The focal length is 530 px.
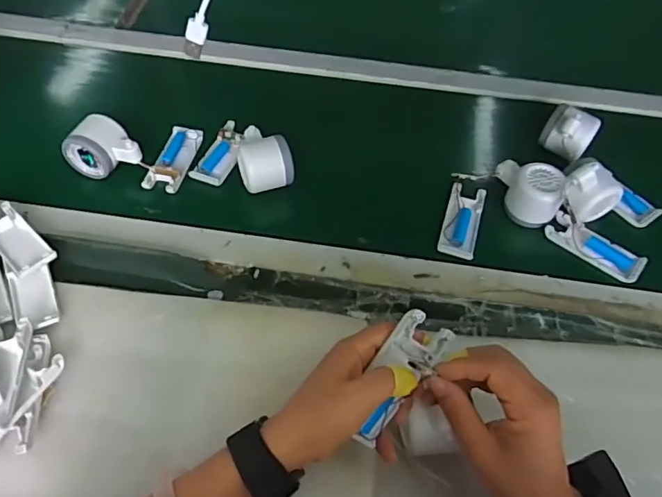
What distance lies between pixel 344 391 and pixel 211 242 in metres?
0.287

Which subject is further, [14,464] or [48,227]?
[48,227]

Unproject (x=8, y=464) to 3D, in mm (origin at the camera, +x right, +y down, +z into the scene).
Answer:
(-263, 176, 424)

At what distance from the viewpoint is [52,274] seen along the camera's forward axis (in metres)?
0.530

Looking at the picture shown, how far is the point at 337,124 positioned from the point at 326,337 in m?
0.710

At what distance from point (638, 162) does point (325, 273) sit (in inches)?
31.56

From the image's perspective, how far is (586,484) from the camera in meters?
0.387

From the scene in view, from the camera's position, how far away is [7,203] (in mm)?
562

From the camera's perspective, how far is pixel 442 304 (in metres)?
0.545

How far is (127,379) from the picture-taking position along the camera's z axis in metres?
0.482

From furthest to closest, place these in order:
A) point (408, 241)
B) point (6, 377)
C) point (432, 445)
point (408, 241) > point (6, 377) > point (432, 445)

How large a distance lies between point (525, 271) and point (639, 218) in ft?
0.571

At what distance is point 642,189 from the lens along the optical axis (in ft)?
3.692

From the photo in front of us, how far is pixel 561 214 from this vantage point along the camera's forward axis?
0.609 meters

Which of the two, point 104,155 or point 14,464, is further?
point 104,155

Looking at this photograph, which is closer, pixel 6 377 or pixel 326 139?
pixel 6 377

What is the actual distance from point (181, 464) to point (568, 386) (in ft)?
1.211

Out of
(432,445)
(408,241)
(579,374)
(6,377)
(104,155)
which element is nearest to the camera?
(432,445)

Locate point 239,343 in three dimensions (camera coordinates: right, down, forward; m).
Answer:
(-0.089, 0.091, 0.507)

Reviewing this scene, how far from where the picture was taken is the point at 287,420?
0.352 metres

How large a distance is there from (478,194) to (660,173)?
628 mm

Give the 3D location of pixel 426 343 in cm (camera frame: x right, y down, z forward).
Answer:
(7.2, 7.2, 40.1)

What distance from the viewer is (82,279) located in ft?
1.767
